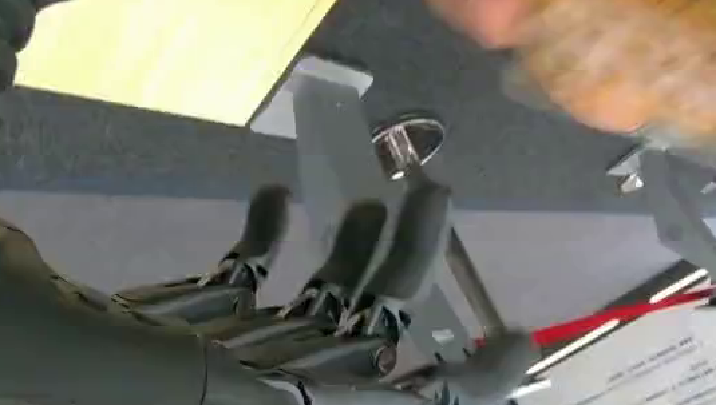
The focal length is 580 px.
The spot at (x=162, y=262) lies at roughly 2.3 metres from the camera.
The actual distance between the spot at (x=242, y=31) and the spot at (x=430, y=55) is close to 1.4 metres.
In this photo, of the spot at (x=637, y=157) and the spot at (x=430, y=55), the more distant one is the spot at (x=637, y=157).
Seen from the camera, the spot at (x=414, y=108) lies at a depth of 2.0 metres.
Between the spot at (x=317, y=63) and the spot at (x=218, y=198), the one lying at greater depth is the spot at (x=218, y=198).
In this image, the depth of the spot at (x=242, y=31) is roughly 0.5 metres.
